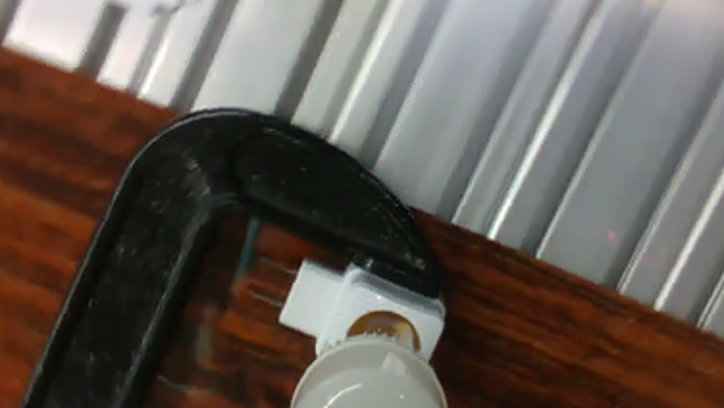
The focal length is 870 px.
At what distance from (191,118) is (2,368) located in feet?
0.445

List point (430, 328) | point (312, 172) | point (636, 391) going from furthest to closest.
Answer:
1. point (636, 391)
2. point (312, 172)
3. point (430, 328)

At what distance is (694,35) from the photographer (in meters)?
0.365

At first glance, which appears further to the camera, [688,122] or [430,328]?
[688,122]

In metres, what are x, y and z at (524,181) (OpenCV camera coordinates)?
(0.070, -0.010, 0.372)

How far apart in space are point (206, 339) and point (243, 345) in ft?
0.052

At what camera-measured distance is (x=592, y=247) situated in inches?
14.78

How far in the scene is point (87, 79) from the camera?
363 mm

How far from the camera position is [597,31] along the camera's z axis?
0.364 meters

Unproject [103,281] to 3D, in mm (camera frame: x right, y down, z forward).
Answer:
(-107, 32, 362)

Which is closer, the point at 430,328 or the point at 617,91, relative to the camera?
the point at 430,328

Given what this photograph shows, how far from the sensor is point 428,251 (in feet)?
1.156

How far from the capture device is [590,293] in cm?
37.5

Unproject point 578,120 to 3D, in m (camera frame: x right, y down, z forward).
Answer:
(0.093, -0.036, 0.369)

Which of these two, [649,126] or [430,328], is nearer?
[430,328]

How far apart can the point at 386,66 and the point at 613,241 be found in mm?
124

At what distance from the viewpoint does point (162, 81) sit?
364 millimetres

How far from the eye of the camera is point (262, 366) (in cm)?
37.8

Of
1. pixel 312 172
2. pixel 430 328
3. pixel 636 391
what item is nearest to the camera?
pixel 430 328

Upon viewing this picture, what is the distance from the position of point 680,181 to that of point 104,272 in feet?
0.808

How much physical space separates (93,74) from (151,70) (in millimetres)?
24

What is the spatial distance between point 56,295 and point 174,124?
90 millimetres

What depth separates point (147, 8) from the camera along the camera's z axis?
36.0cm
